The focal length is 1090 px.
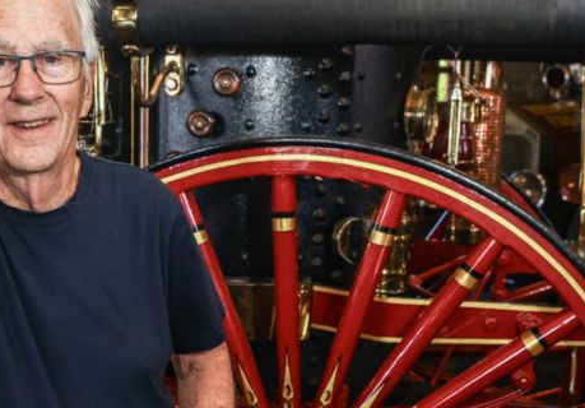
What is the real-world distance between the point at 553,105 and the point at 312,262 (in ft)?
18.0

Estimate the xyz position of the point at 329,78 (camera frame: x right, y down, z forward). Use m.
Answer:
(0.09, -0.29, 2.55)

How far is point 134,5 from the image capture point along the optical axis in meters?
2.20

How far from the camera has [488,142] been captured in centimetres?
316

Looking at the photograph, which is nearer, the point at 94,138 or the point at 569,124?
the point at 94,138

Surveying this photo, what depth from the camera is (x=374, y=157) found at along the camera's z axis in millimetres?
2039

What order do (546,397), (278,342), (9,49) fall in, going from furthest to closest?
1. (546,397)
2. (278,342)
3. (9,49)

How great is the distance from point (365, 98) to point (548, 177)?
15.8 feet

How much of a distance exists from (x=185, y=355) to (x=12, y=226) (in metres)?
0.37

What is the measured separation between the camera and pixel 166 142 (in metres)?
2.58

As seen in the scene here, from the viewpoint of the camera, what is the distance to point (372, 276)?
2119 millimetres

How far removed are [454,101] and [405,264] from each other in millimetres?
429

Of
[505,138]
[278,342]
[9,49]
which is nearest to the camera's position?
[9,49]

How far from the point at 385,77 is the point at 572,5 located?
65 cm

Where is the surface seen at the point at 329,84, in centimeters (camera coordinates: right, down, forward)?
(9, -28, 255)

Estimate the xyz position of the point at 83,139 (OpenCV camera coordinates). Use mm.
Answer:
(-451, -138, 2363)

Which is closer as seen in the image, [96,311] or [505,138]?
[96,311]

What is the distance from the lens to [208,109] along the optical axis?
2.54 metres

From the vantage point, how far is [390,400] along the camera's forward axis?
9.98ft

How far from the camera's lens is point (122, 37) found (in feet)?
7.24

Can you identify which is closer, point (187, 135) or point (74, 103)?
point (74, 103)

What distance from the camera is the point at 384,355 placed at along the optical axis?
2.63m

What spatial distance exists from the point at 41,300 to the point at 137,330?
0.14 m
